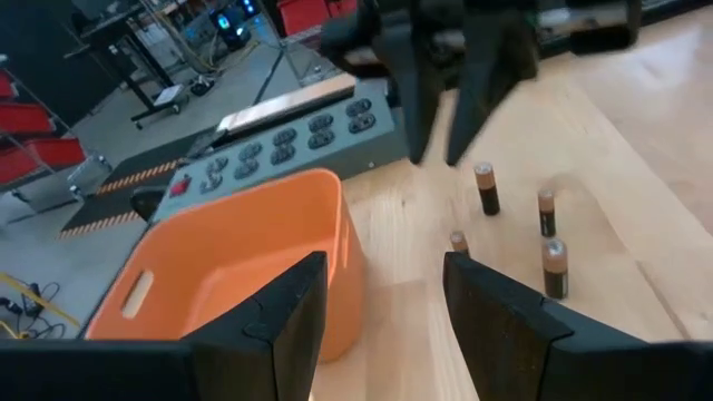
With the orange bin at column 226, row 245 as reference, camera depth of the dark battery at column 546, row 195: closer.
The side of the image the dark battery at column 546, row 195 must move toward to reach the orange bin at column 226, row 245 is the left.
